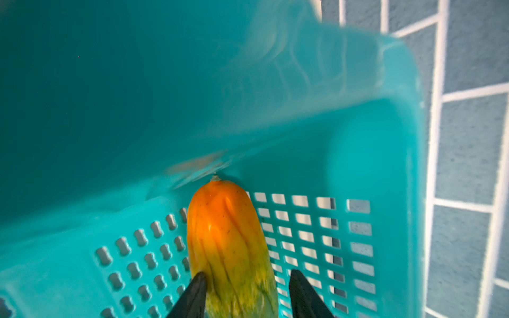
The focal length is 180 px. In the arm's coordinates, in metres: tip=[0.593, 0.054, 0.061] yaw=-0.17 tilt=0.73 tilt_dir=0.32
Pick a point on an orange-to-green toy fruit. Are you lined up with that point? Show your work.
Orange-to-green toy fruit: pixel (228, 251)
Spot straight below the gripper: (246, 277)
Offset right in the picture ≈ -0.008 m
Offset up in the picture ≈ 0.015 m
Picture right, in the arm's axes = (cos(yaw), sin(yaw)) = (cos(-0.17), sin(-0.17)) = (0.986, -0.169)
Picture up, in the arm's axes = (-sin(yaw), cos(yaw)) = (0.169, 0.986)
Move = offset right * picture right + offset up * picture up = -0.008 * (0.986, -0.169) + 0.015 * (0.169, 0.986) = (-0.005, 0.016) m
Goal = tip + move = (0.593, 0.054) + (-0.005, 0.016) = (0.588, 0.070) m
Length of the move = sqrt((-0.005)^2 + 0.016^2) = 0.017 m
Lined up (within 0.02 m)? 0.017 < 0.02, so yes
